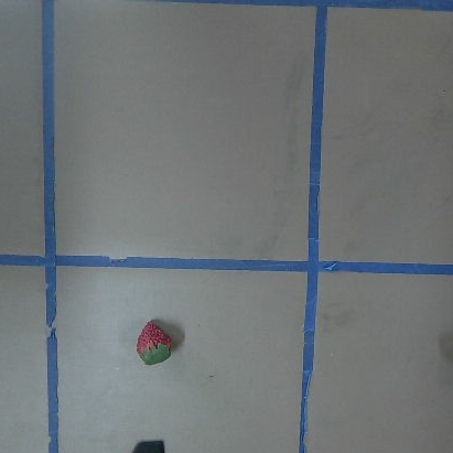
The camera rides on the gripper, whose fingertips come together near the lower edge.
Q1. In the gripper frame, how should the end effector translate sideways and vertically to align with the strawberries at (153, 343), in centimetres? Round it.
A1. left by 13, then down by 4

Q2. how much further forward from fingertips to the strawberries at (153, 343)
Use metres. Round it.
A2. 0.29

